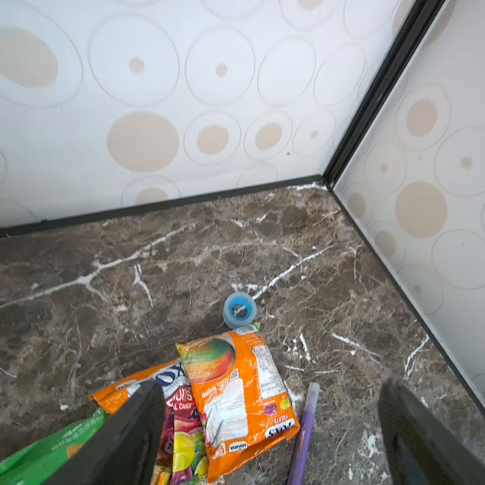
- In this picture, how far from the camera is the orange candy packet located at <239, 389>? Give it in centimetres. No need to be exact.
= 32
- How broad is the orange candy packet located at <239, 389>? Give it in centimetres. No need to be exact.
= 11
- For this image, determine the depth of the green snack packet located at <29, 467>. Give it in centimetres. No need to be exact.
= 24
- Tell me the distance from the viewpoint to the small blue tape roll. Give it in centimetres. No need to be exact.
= 41
